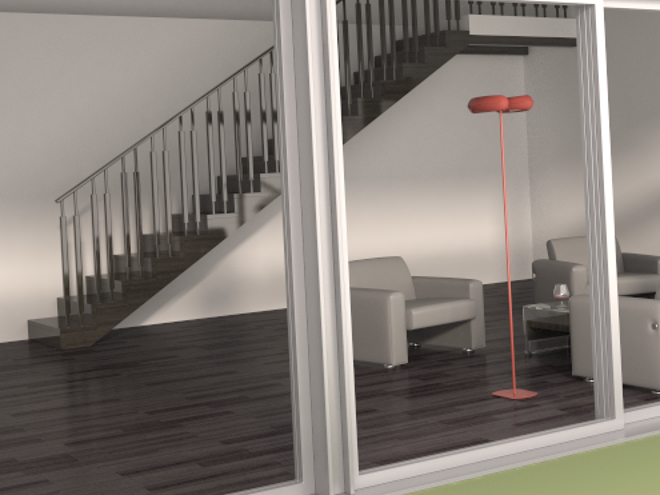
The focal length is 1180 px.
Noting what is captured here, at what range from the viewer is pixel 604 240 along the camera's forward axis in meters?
5.85

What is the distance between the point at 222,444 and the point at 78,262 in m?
4.52

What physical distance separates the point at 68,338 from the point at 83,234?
54.3 inches

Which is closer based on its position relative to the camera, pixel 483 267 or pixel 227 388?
pixel 227 388

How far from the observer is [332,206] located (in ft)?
16.6

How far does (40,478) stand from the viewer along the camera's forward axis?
5895 mm

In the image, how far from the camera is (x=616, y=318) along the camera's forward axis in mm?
5874

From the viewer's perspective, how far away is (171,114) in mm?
11864

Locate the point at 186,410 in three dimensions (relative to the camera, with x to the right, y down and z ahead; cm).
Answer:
(-86, 97, 734)

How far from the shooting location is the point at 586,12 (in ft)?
19.1

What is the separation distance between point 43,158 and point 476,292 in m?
4.66

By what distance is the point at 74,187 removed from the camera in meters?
10.4

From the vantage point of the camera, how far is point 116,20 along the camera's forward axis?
11.6 meters

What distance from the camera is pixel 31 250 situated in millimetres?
11260

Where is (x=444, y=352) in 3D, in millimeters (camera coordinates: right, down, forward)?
(860, 786, 8869)

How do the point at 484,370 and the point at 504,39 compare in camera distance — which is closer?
the point at 484,370

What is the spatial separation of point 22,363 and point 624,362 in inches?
198

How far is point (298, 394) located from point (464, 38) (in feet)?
26.0

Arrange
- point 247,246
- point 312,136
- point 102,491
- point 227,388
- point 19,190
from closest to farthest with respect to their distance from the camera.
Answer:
point 312,136, point 102,491, point 227,388, point 19,190, point 247,246

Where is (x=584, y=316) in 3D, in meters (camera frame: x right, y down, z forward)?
(1.58, 0.43, 7.25)

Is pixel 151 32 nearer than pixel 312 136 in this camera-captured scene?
No

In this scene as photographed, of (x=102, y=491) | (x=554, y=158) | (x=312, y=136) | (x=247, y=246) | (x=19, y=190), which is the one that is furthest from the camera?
(x=554, y=158)

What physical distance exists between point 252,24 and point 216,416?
614cm
